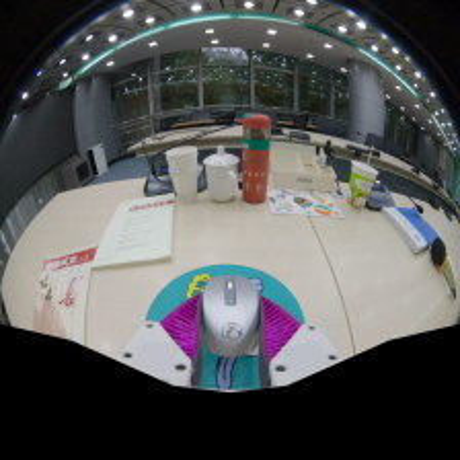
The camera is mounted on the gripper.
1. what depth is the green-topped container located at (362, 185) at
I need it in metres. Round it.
around 0.38 m
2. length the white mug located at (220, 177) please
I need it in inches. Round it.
around 6 in
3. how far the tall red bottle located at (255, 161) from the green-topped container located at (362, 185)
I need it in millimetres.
around 304 mm
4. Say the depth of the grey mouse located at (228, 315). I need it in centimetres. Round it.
around 13 cm
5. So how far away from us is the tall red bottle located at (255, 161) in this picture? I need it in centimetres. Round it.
around 39 cm
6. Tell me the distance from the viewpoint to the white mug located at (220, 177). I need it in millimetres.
around 412 mm
